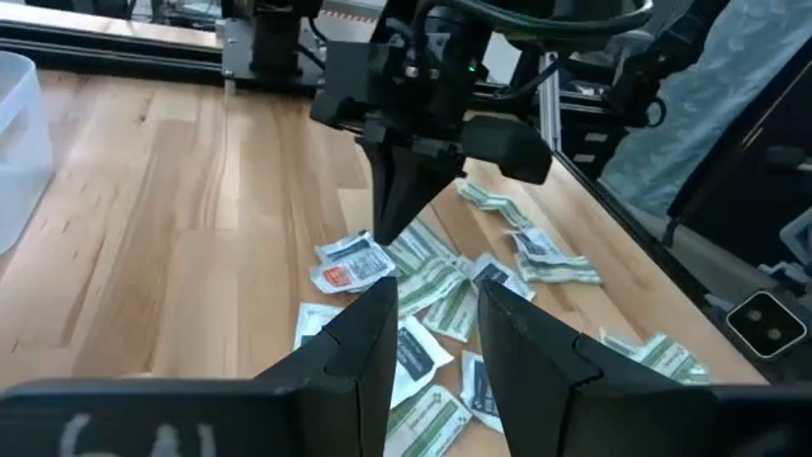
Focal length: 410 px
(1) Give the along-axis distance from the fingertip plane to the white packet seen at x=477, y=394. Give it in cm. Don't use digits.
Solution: eleven centimetres
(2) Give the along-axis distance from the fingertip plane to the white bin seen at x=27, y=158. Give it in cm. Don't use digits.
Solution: eighteen centimetres
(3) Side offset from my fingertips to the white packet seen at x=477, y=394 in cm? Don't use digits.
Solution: three centimetres right
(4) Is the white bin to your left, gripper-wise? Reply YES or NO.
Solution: YES
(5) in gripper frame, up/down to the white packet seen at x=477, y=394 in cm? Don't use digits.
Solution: thirteen centimetres down
